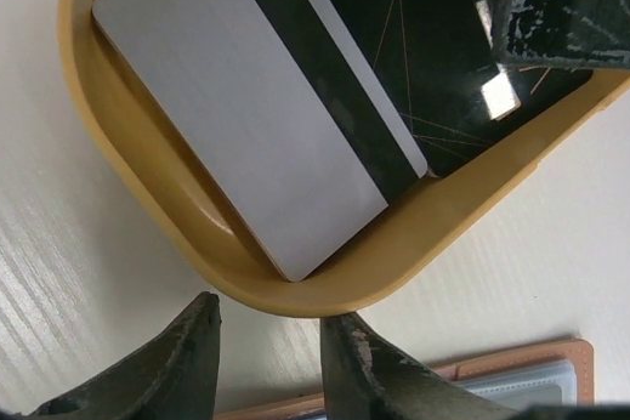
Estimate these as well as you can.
How much space is there between your fingertips and the tan tray at (x=393, y=248) in cm? Answer: 4.0 cm.
